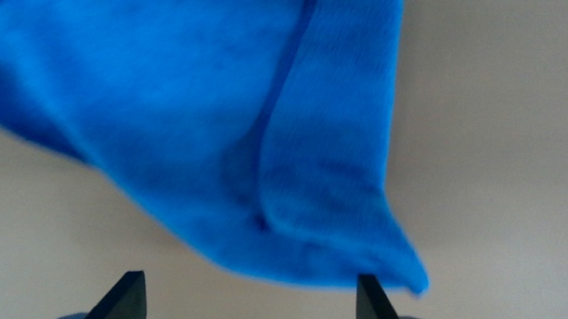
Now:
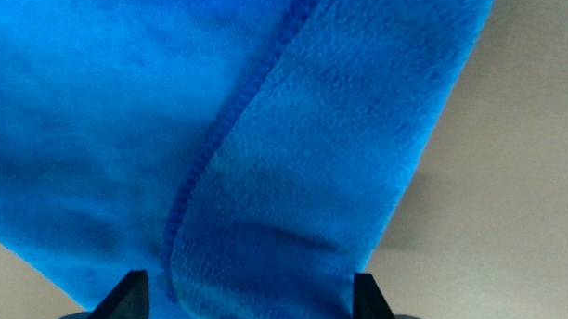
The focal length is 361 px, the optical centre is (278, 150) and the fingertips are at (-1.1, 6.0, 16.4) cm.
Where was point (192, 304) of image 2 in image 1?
[277, 213]
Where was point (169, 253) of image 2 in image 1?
[256, 185]
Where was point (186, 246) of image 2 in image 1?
[265, 175]
